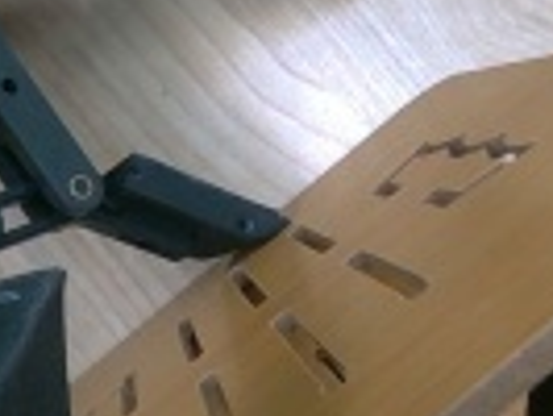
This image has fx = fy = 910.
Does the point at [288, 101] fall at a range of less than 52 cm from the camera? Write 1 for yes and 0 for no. 1
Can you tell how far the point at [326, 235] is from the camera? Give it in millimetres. 173
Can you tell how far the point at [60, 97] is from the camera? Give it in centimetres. 24.7
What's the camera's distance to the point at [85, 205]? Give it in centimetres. 17.4
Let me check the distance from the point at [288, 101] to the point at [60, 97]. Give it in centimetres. 6.4
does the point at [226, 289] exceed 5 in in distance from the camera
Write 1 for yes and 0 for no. 1
